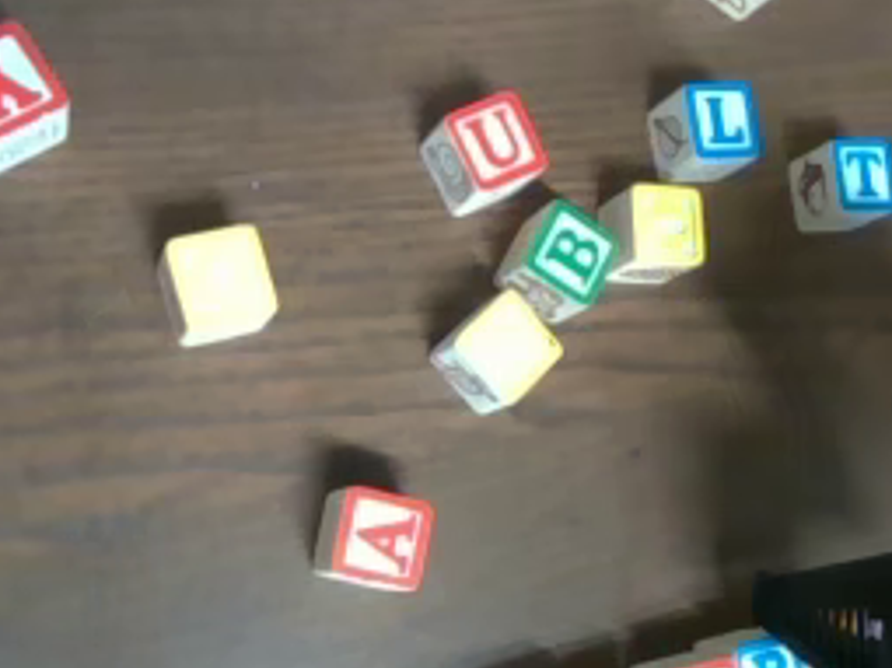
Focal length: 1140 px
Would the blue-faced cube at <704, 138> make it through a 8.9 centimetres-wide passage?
Yes

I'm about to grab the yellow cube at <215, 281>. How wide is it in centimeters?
3.3 centimetres

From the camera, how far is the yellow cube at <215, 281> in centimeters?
36.2 centimetres

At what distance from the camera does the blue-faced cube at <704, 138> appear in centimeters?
43.6 centimetres

